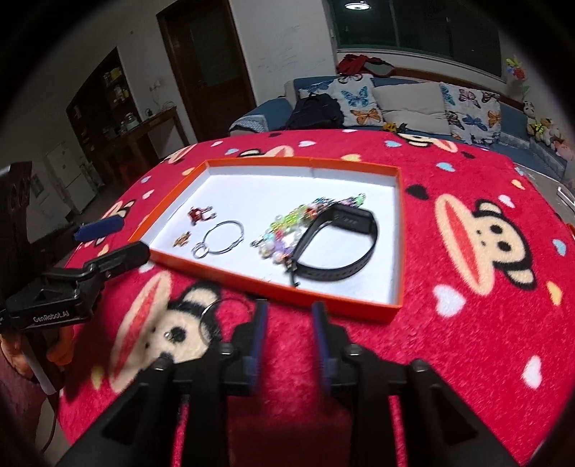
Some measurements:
* **spatial distance the surface at (115, 142) to the surface at (220, 315):** 97.3 inches
* **shallower of the surface at (118, 144) and the surface at (373, 248):** the surface at (373, 248)
* **the surface at (249, 235) camera distance:** 9.2 inches
* **the surface at (249, 235) / the surface at (264, 129) distance:** 48.9 inches
* **3D distance between the surface at (373, 248) and the surface at (373, 148):** 9.6 inches
* **far object the surface at (220, 315) vs the surface at (373, 148):** the surface at (373, 148)
* **the surface at (115, 142) behind the surface at (264, 129) (depth):** 12.3 inches
